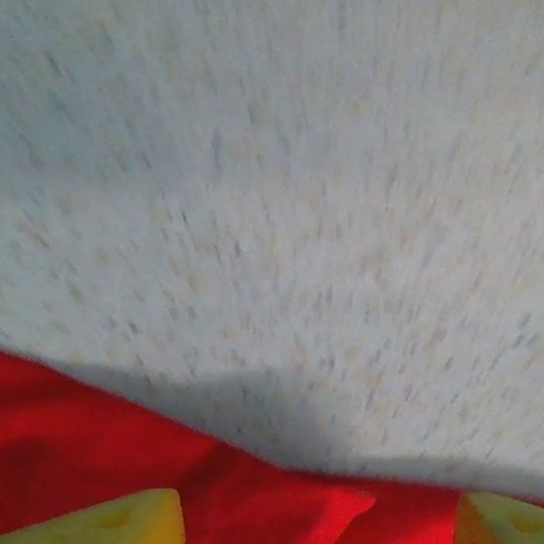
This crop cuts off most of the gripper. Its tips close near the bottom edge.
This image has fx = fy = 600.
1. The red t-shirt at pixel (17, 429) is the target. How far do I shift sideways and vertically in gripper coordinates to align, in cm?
left: 9.6 centimetres; down: 4.9 centimetres
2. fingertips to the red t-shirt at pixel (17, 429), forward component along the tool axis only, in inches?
about 3.3 inches
